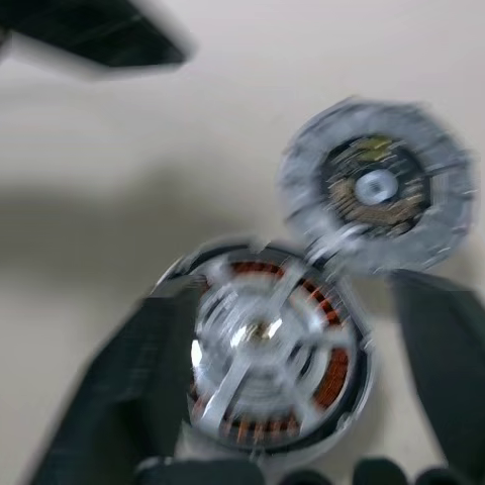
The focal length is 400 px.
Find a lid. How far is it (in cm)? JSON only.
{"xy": [377, 189], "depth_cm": 19.2}
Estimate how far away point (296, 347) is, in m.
0.161
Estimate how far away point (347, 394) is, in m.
0.153
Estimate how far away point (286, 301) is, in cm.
17.2
